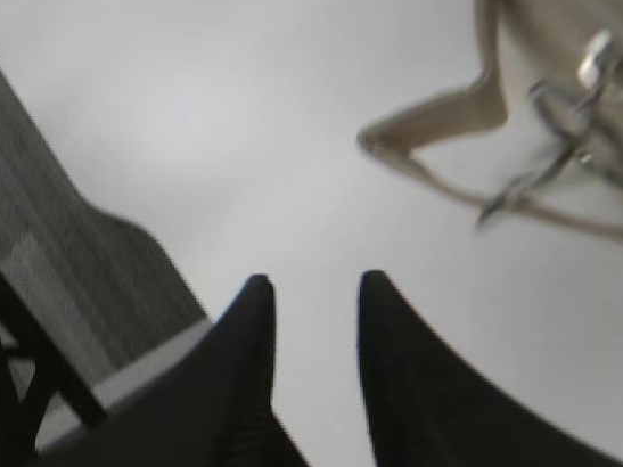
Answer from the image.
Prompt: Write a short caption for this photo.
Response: A blurry close-up of two dark gripper fingers over a pale surface, with a tan item in the upper right.

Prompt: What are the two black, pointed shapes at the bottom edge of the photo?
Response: They look like the fingers of the gripper.

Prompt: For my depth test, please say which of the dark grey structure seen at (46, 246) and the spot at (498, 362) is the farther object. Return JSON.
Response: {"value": "dark grey structure seen at (46, 246)"}

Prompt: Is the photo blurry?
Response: Yes, the photo is blurry.

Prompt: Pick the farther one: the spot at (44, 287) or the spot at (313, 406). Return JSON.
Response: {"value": "spot at (44, 287)"}

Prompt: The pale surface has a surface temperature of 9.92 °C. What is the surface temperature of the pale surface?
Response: 9.92 °C

